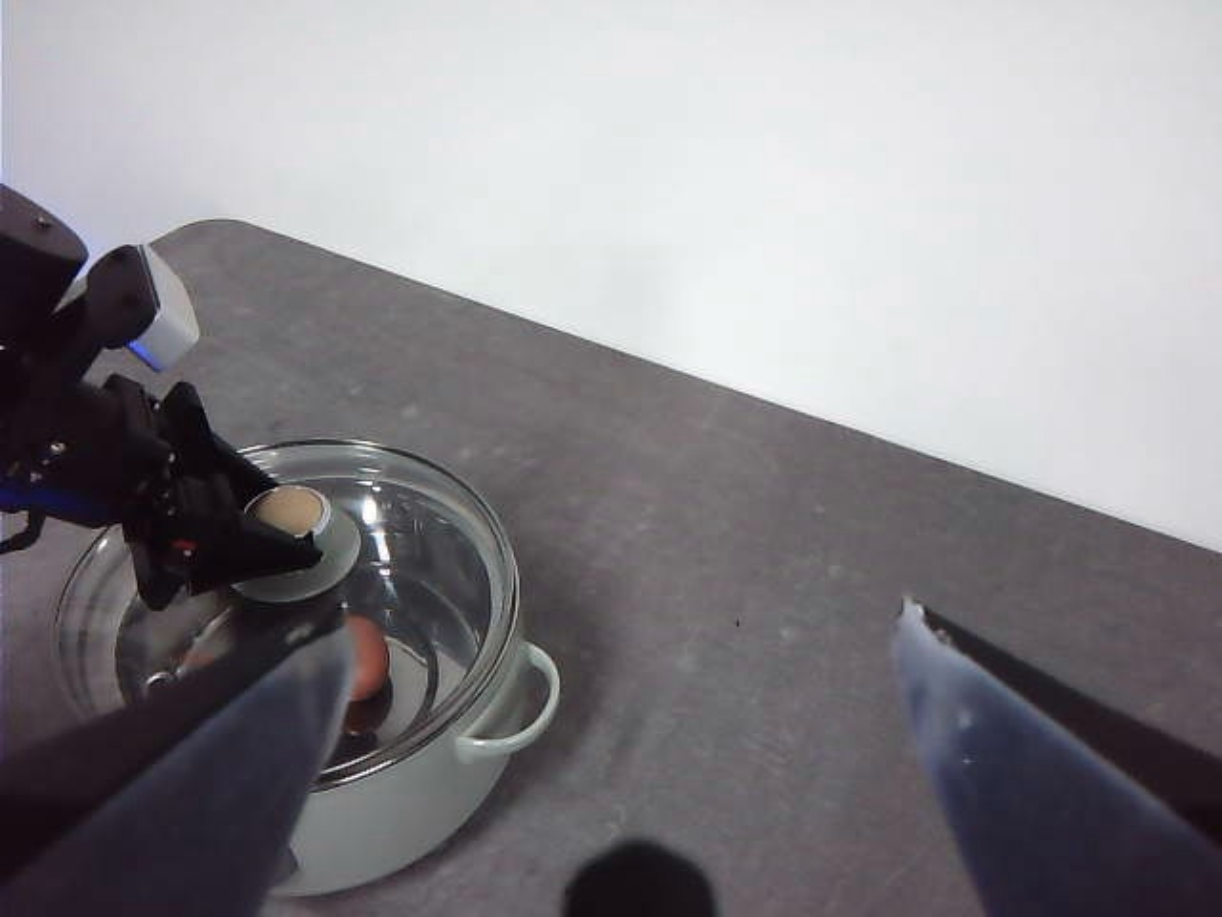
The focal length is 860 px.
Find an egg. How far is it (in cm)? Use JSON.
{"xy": [371, 648], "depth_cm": 50.3}
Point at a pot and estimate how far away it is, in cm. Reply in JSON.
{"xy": [426, 746], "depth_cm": 43.6}
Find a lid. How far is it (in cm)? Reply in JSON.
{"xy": [434, 574], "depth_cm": 58.0}
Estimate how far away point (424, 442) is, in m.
0.80
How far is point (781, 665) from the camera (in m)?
0.66
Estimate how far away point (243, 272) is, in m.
0.98
